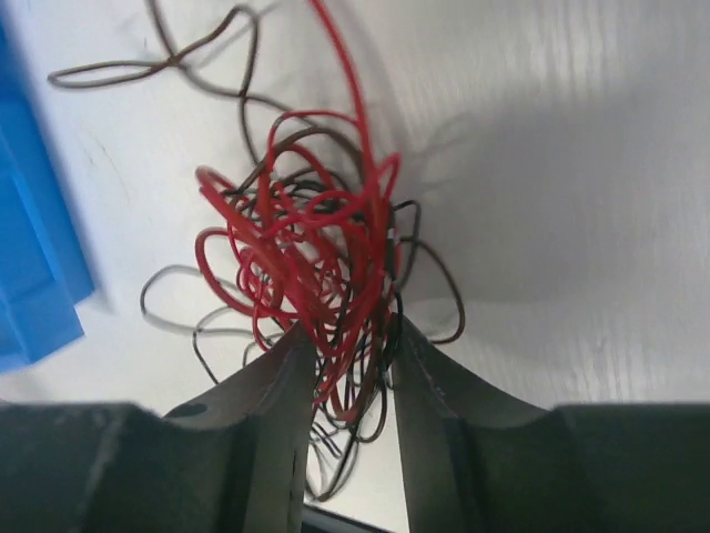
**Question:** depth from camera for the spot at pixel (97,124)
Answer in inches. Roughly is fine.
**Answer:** approx. 8 in

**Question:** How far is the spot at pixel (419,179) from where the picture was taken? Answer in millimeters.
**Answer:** approx. 131 mm

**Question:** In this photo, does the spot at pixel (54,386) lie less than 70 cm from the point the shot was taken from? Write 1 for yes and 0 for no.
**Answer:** 1

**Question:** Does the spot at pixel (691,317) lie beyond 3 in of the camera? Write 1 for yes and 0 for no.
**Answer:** 1

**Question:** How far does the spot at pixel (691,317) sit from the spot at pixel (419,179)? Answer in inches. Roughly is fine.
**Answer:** approx. 3 in

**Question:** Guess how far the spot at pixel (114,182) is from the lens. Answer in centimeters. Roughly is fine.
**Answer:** approx. 22 cm

